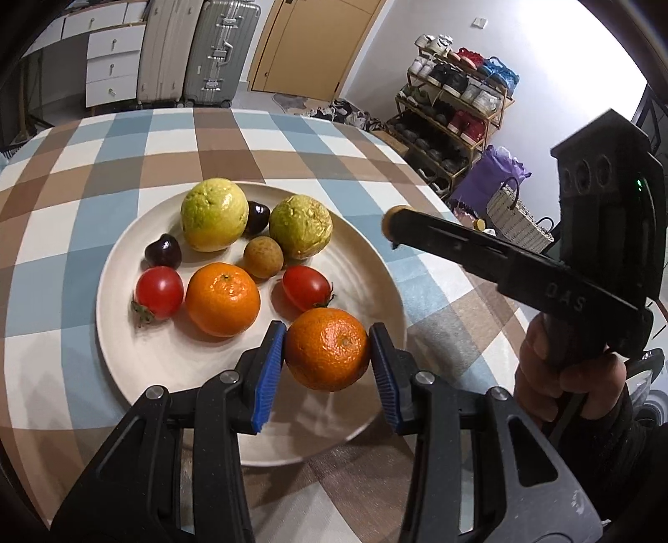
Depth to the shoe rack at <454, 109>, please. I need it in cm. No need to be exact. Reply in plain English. Its depth is about 124 centimeters.
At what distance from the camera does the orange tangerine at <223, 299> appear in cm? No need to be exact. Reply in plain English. Roughly 12 centimeters from the viewpoint.
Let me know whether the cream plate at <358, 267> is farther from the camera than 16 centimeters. Yep
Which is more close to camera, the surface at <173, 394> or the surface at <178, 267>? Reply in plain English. The surface at <173, 394> is the nearer one.
